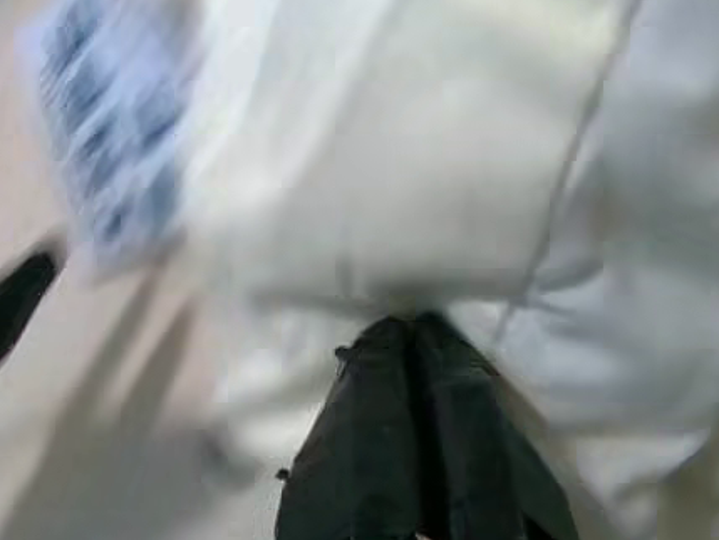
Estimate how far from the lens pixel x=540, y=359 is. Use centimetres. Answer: ~8.3 centimetres
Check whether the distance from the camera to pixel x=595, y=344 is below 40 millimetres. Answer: No
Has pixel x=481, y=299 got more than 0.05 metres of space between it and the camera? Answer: Yes
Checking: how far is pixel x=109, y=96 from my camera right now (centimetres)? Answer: ~34.7 centimetres
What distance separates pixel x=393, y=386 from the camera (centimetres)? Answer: ~8.0 centimetres
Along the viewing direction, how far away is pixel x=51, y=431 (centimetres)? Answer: ~30.3 centimetres
